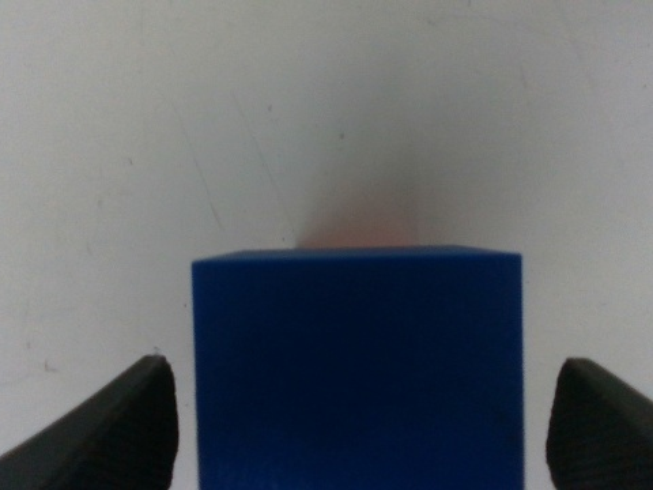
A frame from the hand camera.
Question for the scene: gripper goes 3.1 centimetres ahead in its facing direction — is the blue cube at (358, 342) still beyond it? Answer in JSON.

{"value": false}

